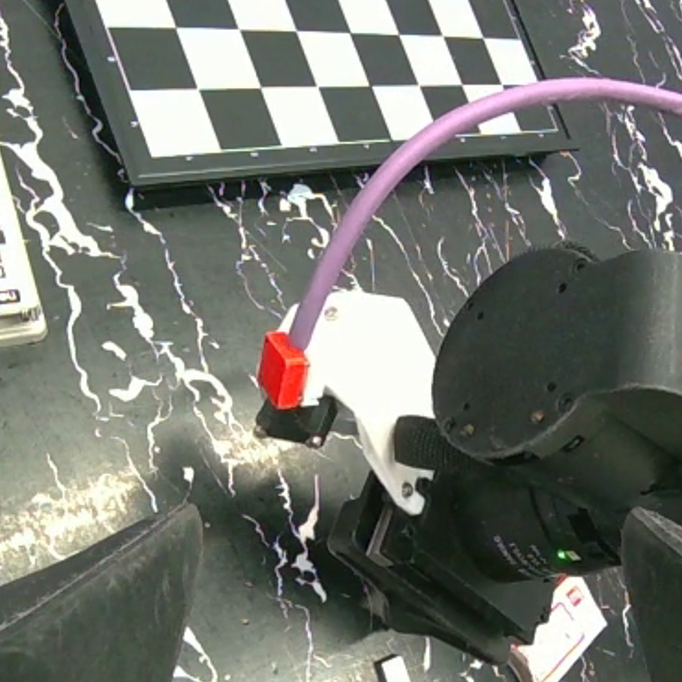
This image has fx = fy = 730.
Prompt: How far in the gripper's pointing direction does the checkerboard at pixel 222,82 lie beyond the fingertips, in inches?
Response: Approximately 12.1 inches.

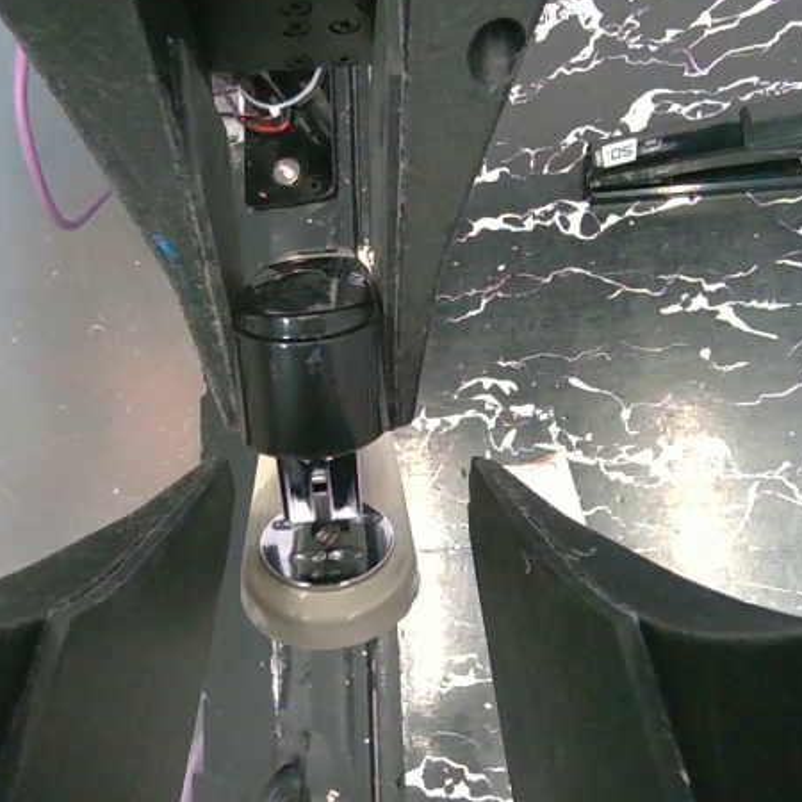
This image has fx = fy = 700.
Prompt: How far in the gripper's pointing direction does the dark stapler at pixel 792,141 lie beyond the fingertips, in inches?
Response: Approximately 9.9 inches.

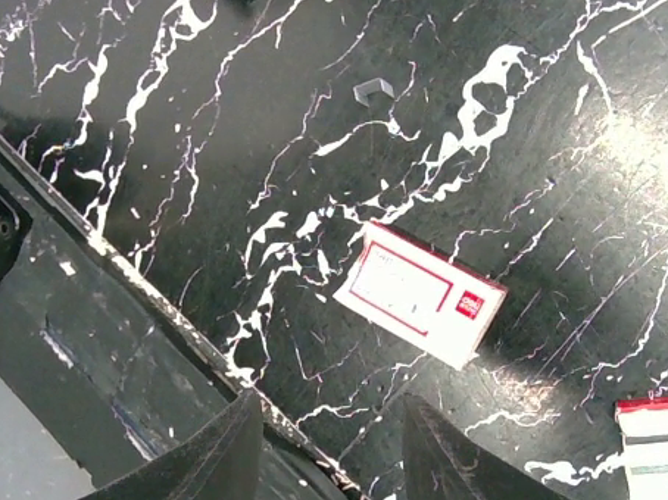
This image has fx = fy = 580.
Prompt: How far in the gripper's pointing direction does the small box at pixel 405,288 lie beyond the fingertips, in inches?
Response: Approximately 3.9 inches.

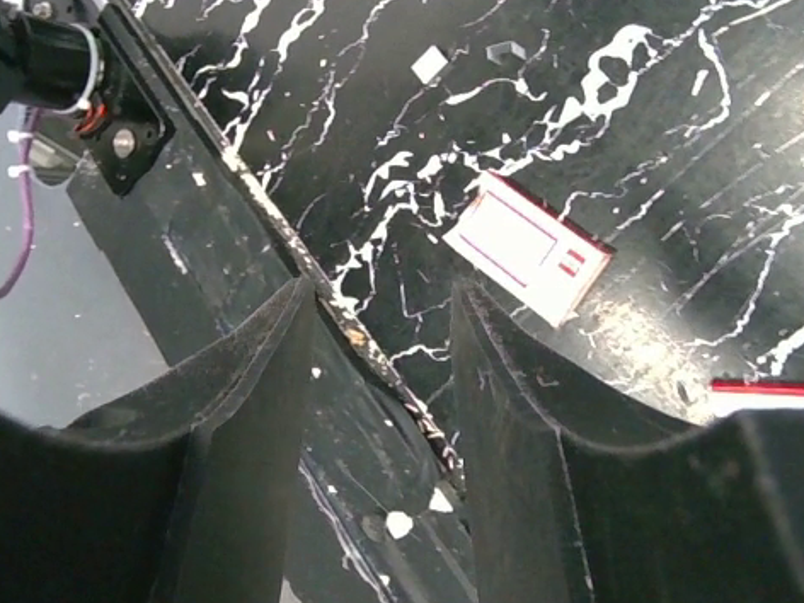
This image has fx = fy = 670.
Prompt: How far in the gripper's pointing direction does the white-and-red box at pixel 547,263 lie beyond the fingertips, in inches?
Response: Approximately 3.6 inches.

